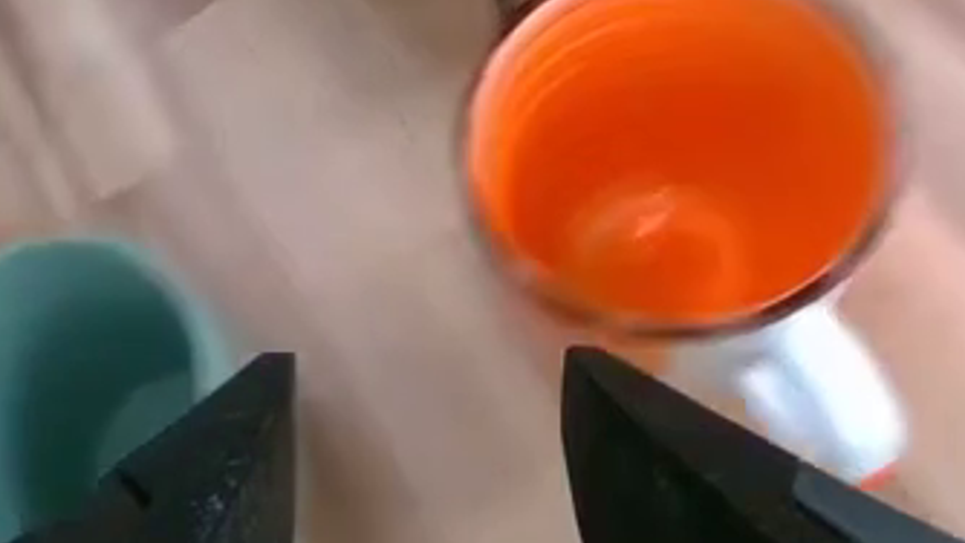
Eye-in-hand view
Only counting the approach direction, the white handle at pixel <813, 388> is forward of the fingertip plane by 7 cm.
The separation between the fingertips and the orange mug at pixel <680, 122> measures 16 cm.
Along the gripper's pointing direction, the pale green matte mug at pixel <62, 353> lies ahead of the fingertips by 14 cm.
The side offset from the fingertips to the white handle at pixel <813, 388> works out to 8 cm right.
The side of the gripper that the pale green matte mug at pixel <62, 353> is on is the left.
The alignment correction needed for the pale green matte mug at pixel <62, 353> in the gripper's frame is 9 cm left and 7 cm down.
